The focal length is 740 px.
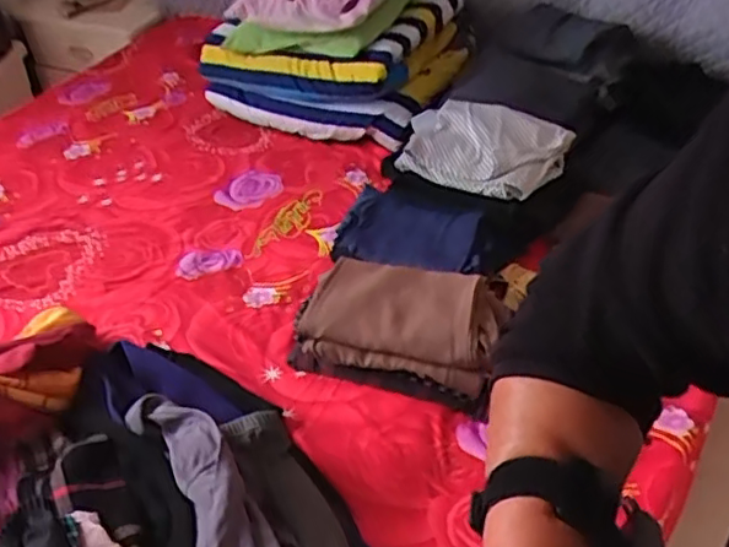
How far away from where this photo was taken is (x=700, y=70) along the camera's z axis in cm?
150.8

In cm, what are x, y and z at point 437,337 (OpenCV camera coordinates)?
(10.1, 8.9, 102.1)

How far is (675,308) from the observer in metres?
0.312

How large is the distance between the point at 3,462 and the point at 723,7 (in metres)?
1.456

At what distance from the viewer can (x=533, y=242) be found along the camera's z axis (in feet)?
4.165

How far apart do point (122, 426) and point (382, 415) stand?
34.9 centimetres

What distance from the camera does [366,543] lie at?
0.893m

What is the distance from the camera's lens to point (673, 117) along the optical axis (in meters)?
1.462

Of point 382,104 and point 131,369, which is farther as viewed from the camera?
point 382,104

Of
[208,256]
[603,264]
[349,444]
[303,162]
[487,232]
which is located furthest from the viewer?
[303,162]

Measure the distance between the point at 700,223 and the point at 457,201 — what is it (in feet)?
3.294

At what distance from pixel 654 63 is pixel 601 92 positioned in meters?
0.156

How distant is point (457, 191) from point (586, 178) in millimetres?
263

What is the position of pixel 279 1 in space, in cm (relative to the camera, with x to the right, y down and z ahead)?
(-16.0, -50.8, 137.7)

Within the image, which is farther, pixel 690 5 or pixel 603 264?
pixel 690 5

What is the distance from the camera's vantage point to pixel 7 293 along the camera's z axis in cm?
135.1

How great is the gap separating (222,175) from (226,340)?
18.87 inches

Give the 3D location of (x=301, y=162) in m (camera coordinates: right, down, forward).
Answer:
(-0.131, -0.229, 1.521)

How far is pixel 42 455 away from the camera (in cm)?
101.7

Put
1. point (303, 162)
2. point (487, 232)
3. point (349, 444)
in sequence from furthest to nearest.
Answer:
1. point (303, 162)
2. point (487, 232)
3. point (349, 444)

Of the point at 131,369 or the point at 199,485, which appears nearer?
the point at 199,485

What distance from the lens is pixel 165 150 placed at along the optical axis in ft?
5.480

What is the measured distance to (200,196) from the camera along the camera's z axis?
1.530 metres
